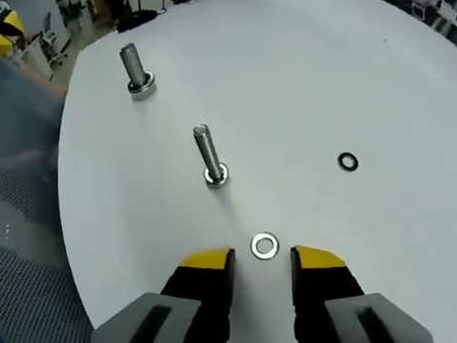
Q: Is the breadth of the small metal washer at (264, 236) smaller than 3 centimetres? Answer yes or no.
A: yes
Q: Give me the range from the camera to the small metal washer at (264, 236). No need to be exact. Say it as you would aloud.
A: fourteen centimetres
